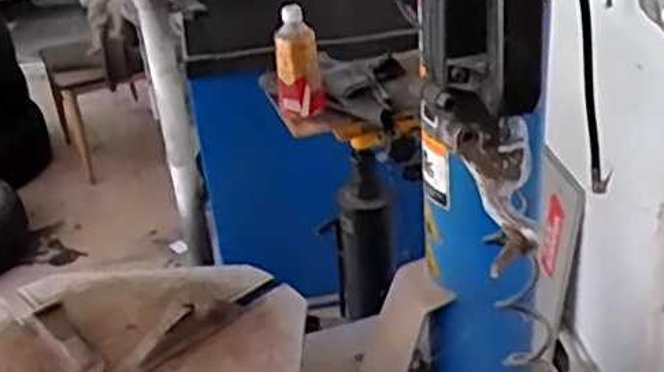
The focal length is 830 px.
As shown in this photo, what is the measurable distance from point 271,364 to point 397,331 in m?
0.209

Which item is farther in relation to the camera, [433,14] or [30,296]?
[30,296]

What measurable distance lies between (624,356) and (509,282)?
0.478 meters

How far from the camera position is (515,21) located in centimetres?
41.9

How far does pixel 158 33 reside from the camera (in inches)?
67.18

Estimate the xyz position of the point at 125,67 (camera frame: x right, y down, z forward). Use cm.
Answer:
(-59.3, -34.0, 237.8)

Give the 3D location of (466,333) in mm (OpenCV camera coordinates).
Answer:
(188, 206, 1155)

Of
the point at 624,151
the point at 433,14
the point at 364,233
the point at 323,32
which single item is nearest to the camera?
the point at 433,14

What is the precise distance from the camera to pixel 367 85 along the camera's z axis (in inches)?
53.26

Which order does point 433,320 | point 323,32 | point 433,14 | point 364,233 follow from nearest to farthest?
point 433,14 → point 433,320 → point 364,233 → point 323,32

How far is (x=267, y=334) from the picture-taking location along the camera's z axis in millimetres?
1164

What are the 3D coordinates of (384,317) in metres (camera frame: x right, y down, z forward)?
(0.078, 0.199, 1.247)

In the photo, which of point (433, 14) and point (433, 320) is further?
point (433, 320)

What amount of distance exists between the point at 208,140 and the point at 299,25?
2.280 feet

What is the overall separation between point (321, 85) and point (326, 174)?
0.229 metres

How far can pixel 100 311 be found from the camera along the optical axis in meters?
1.174

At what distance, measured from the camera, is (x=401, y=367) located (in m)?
1.176

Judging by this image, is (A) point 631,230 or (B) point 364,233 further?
(B) point 364,233

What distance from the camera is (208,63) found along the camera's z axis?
5.562 ft

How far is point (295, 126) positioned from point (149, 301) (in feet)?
1.178

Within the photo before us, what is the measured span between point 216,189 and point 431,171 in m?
1.034

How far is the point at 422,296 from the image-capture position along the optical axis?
3.780 feet

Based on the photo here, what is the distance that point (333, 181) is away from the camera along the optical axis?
1.543 m
